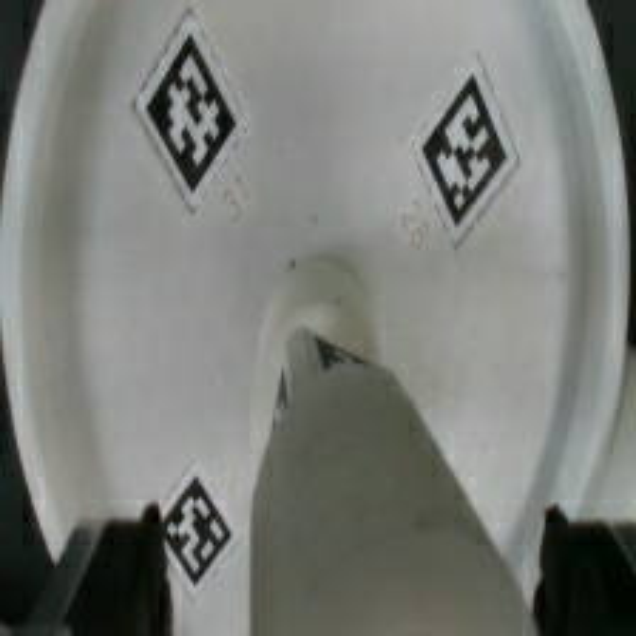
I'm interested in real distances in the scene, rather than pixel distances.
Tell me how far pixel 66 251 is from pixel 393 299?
112mm

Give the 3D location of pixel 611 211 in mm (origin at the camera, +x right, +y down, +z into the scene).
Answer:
(95, -19, 147)

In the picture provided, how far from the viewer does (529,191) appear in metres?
0.15

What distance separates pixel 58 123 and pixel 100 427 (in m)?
0.06

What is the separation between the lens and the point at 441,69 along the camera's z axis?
0.478ft

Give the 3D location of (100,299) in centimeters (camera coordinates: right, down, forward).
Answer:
(-7.7, -0.3, 15.6)

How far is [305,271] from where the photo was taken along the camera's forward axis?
6.09 inches

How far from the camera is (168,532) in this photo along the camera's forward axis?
174 millimetres

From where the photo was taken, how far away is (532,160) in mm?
152

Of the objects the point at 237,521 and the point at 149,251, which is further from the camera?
the point at 237,521

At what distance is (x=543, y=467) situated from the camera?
0.17 metres

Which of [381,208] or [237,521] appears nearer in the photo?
[381,208]

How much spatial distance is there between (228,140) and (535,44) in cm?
10.0

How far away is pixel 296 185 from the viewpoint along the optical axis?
151 mm

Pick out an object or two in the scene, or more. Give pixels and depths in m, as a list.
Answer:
- leg (364, 484): 0.065 m
- disc (313, 157): 0.149 m

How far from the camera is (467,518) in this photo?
6.3 cm
